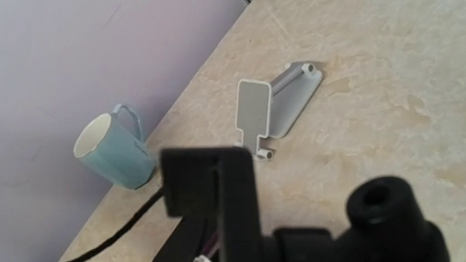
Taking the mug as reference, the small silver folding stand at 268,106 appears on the right side in the photo.
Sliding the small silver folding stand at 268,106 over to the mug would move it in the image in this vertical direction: down.
